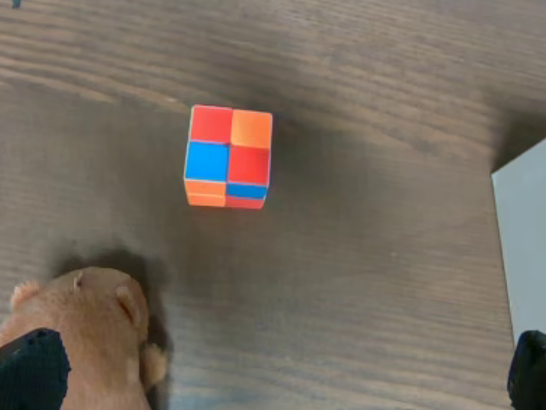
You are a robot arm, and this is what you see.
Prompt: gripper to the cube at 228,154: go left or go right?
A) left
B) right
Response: A) left

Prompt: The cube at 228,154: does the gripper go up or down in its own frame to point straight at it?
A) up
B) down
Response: B) down

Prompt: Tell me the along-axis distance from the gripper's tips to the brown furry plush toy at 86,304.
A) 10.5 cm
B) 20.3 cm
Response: A) 10.5 cm

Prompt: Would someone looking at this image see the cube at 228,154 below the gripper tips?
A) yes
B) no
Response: B) no

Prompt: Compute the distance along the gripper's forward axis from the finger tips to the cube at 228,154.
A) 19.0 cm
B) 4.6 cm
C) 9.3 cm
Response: A) 19.0 cm

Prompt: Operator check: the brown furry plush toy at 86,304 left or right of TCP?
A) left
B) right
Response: A) left

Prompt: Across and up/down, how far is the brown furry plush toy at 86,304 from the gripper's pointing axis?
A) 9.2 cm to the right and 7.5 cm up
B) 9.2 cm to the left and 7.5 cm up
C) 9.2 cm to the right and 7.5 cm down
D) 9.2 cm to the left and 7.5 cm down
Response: D) 9.2 cm to the left and 7.5 cm down

